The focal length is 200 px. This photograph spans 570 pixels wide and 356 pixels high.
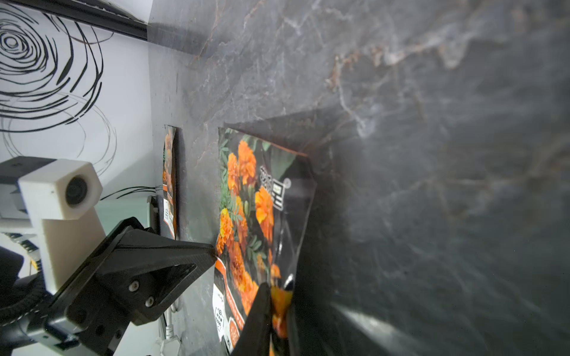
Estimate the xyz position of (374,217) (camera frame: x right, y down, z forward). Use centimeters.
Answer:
(3.0, 1.2, 6.3)

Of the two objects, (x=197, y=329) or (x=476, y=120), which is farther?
(x=197, y=329)

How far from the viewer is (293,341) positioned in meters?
0.06

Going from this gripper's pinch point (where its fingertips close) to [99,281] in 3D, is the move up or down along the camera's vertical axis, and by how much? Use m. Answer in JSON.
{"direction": "down", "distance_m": 0.020}

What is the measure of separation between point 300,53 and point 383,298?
0.09m

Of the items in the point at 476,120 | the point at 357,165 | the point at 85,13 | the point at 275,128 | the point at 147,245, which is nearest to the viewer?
the point at 476,120

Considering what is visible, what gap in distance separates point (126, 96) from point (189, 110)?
1.521 feet

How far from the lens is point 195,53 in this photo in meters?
0.20

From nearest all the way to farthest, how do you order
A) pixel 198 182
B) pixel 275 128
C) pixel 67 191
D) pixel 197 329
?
pixel 275 128 < pixel 67 191 < pixel 198 182 < pixel 197 329

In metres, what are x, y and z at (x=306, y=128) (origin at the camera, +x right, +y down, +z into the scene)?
(0.011, -0.019, 0.084)

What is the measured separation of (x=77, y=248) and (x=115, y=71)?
0.56 m

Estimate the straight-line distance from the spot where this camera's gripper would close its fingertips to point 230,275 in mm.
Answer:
59

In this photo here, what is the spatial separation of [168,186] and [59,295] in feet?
0.71

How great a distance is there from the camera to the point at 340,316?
0.250 ft

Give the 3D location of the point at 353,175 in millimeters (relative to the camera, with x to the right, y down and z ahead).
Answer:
(25, -1, 68)

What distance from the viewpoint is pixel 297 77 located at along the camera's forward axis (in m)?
0.09

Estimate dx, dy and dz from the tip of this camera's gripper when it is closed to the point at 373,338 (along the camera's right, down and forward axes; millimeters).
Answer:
(31, -1, -29)

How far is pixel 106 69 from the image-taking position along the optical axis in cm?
51.1

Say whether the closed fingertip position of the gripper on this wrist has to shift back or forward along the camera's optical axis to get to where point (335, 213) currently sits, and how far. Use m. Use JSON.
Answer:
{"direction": "back", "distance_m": 0.020}

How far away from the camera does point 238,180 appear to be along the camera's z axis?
0.406 ft

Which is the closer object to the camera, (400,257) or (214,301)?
(400,257)

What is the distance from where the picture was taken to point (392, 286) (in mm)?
60

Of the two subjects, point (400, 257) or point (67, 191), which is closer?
point (400, 257)

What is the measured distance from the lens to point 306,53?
0.268ft

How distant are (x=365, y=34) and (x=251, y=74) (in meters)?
0.07

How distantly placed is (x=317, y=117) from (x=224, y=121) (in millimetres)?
93

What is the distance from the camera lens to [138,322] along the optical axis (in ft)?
0.56
